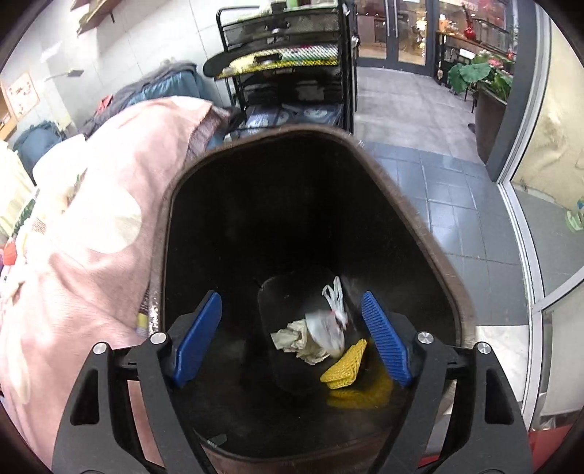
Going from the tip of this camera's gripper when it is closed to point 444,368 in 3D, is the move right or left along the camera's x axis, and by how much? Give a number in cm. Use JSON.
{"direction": "right", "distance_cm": 4.8}

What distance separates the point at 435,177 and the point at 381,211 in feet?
3.85

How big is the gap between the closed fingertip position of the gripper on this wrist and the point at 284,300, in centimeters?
32.0

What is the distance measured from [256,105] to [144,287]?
0.71m

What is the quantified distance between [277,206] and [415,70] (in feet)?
13.77

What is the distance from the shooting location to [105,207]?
0.14 metres

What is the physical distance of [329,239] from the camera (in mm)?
379

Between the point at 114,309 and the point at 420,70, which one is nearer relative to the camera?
the point at 114,309

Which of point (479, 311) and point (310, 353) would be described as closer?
point (310, 353)

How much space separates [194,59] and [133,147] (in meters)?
1.20

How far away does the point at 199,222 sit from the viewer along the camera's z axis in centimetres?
24.7

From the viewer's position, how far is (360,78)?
253.4 centimetres

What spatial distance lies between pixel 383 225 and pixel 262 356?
1.030 ft

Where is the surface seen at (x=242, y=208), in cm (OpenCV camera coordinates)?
(-6.9, -3.8, 30.1)

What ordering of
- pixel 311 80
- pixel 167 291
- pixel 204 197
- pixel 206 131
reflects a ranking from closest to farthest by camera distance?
pixel 167 291, pixel 204 197, pixel 206 131, pixel 311 80

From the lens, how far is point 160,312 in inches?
5.17

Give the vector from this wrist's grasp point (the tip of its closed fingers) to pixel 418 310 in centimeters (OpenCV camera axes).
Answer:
(9.8, 2.2, 2.3)

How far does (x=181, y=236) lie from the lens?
20.0 cm

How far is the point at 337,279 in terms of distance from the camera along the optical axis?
1.361 feet

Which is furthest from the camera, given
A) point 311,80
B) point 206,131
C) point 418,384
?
point 311,80

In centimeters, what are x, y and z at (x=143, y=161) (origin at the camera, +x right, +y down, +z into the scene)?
(-16.0, -8.0, 19.2)

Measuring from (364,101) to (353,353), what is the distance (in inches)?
94.52

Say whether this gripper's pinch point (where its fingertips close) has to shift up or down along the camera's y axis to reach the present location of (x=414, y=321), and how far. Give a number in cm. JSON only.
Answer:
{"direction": "down", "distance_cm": 3.4}

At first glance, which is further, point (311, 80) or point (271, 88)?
point (271, 88)

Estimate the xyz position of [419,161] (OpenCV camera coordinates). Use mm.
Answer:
(771, -454, 1156)

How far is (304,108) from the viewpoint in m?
0.61

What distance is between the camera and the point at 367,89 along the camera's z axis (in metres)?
2.21
